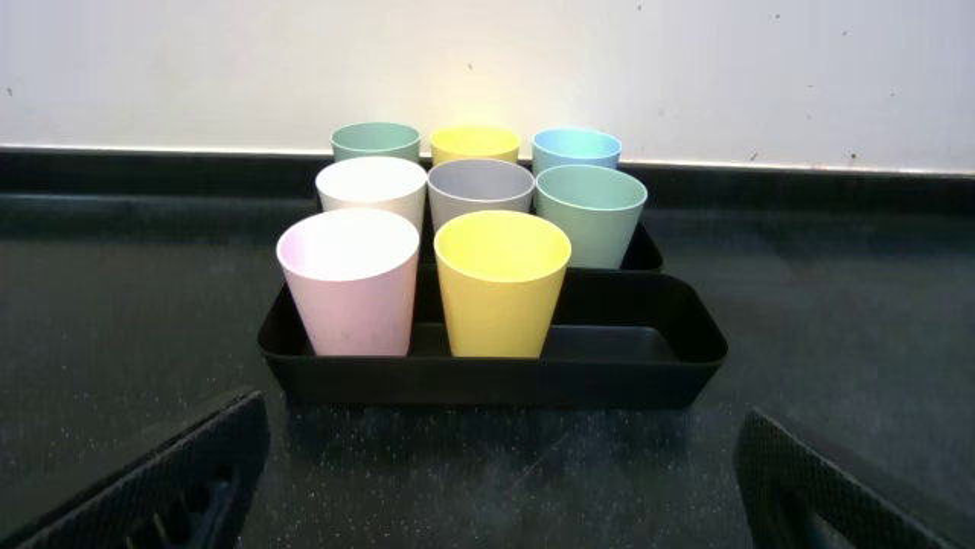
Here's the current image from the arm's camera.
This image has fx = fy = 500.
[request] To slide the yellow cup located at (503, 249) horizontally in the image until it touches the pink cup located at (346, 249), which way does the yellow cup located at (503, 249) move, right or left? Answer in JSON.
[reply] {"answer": "left"}
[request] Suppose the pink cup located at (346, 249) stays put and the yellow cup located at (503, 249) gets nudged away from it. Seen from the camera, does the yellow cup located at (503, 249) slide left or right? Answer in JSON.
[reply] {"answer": "right"}
